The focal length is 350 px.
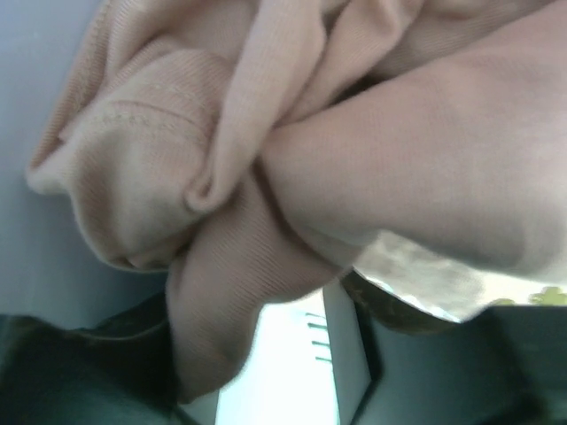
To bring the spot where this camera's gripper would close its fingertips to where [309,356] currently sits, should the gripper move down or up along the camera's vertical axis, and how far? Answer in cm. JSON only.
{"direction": "down", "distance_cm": 10.3}

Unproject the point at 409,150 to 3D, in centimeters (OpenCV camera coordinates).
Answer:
(2.3, -1.2, 6.3)

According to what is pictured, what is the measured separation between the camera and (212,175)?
67 millimetres

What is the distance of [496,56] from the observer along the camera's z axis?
0.217 ft

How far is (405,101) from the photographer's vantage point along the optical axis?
67 mm

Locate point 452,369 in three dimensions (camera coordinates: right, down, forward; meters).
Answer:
(0.022, 0.020, 0.045)

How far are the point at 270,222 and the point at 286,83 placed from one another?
0.027m

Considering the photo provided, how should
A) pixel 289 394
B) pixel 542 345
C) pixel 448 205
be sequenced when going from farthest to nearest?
pixel 289 394 → pixel 448 205 → pixel 542 345

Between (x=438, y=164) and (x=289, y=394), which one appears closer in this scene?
(x=438, y=164)

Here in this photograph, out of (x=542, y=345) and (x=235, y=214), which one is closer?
(x=542, y=345)

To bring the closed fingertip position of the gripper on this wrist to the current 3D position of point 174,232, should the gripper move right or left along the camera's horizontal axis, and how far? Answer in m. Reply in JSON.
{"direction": "left", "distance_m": 0.020}

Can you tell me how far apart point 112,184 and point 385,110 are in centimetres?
5.6

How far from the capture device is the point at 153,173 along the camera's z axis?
2.59 inches

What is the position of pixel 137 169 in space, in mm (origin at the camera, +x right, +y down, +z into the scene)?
(-28, -9, 67)

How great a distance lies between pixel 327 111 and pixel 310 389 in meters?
0.297

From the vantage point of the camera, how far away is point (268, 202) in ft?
0.232

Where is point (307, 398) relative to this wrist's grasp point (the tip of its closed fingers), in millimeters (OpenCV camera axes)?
(24, 144, 156)

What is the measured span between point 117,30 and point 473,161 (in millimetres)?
78

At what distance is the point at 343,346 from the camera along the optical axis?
10.2 centimetres

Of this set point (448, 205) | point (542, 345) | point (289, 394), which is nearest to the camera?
point (542, 345)

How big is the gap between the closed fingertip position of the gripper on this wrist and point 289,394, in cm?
17.0

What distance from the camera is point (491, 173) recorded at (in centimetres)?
6.2

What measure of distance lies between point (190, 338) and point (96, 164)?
4.1 cm

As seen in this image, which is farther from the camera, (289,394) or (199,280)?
(289,394)

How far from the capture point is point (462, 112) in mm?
64

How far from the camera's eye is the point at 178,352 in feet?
0.243
